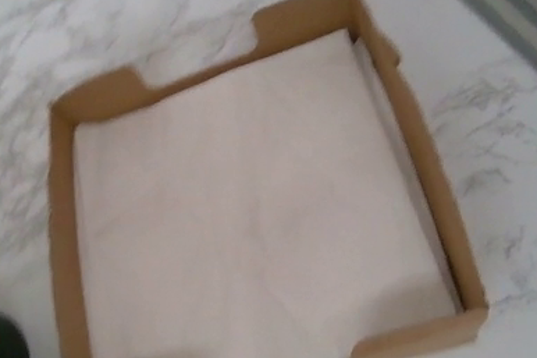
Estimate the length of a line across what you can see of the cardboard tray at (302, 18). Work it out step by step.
Real span ≈ 21.8 cm
Edges: (50, 249), (437, 157)
Apparent span = sqrt((437 - 50)^2 + (249 - 157)^2) = 398 px
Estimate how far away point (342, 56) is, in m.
0.343
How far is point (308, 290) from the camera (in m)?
0.300
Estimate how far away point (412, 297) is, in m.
0.281
